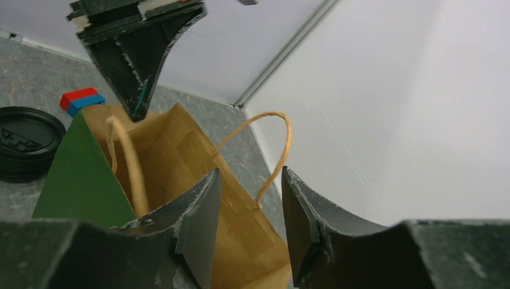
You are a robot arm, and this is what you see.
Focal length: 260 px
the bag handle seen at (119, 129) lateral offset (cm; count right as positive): -13
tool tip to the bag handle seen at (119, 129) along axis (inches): 3
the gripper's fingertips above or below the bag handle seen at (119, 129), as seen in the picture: below
